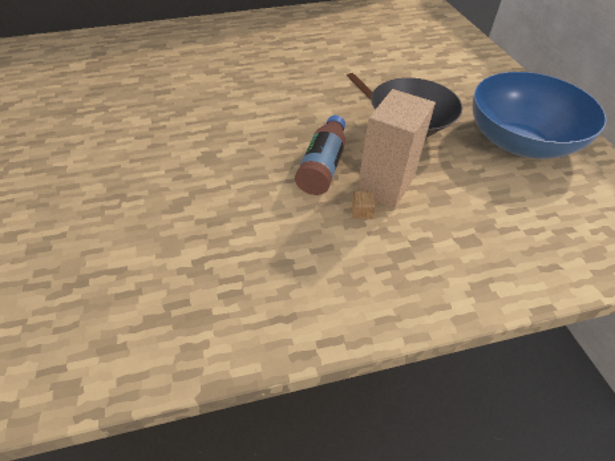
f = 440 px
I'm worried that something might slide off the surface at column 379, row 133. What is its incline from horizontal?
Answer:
90°
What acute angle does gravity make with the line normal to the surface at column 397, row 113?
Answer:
0°
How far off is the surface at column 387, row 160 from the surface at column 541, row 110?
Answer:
34.4 cm
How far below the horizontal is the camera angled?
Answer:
51°
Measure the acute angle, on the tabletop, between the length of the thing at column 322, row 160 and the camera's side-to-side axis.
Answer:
73°
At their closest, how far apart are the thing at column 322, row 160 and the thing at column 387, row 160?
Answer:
3.5 cm
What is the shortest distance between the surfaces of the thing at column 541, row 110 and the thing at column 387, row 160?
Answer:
11.5 cm
